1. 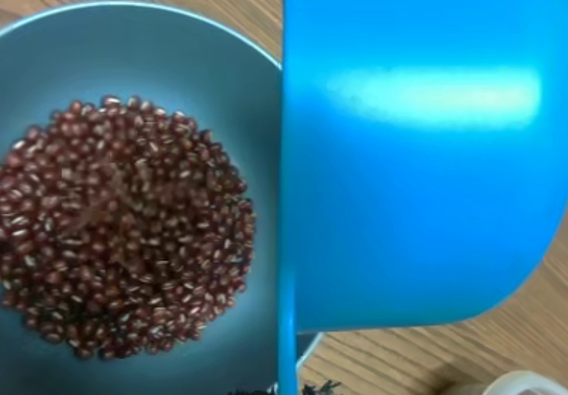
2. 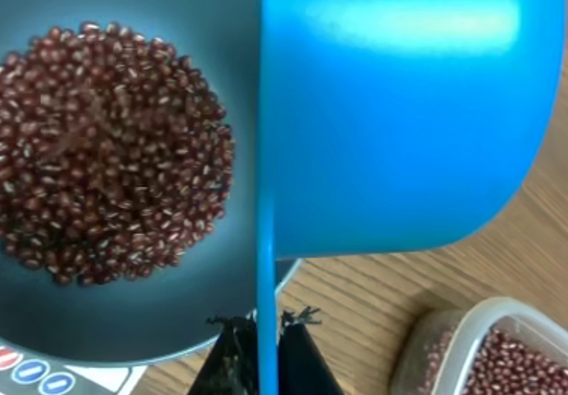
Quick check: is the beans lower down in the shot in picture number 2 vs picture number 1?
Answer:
no
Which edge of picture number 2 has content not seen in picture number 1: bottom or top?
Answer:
bottom
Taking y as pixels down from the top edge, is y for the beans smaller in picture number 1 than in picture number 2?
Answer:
no
